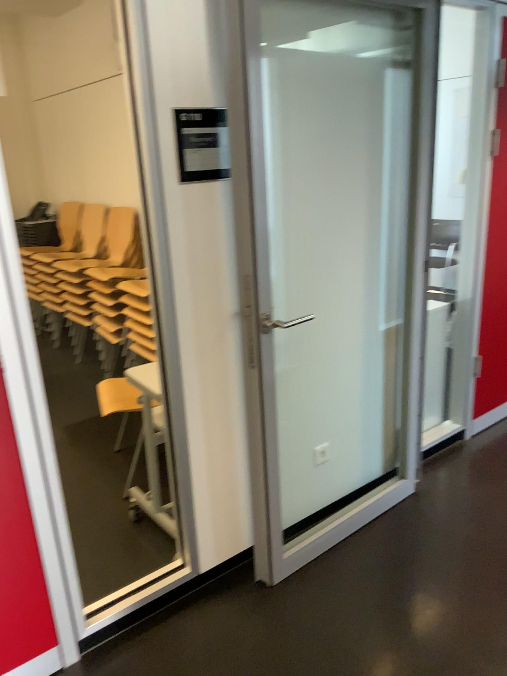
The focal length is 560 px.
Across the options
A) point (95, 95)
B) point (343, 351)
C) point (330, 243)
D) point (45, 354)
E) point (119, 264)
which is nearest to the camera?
point (330, 243)

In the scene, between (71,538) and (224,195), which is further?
(71,538)

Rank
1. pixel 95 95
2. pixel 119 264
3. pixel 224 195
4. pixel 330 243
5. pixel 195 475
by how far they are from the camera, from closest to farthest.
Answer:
pixel 224 195 → pixel 195 475 → pixel 330 243 → pixel 119 264 → pixel 95 95

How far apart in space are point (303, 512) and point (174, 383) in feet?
3.10

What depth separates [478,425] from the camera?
124 inches

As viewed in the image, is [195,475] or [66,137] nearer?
[195,475]

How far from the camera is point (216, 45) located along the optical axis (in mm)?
1673

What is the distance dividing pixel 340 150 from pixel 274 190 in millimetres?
363

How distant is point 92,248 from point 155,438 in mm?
2635

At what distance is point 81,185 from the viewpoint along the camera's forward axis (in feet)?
15.3

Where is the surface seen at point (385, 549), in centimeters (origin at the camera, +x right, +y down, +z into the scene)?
(55, 90, 230)

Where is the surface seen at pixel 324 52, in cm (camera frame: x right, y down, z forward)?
(26, -98, 198)

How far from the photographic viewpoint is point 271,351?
2.12 meters

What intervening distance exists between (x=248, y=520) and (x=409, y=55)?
1.87m

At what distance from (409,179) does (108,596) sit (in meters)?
1.93

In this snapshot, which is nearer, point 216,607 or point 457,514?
point 216,607

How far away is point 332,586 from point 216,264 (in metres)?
1.28

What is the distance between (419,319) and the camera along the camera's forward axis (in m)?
2.42

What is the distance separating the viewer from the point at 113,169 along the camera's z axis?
4371 millimetres

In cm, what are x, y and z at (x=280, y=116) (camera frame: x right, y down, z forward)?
(9, -73, 191)

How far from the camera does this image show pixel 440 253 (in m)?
2.86

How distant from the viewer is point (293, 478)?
235 centimetres

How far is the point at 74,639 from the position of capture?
72.0 inches
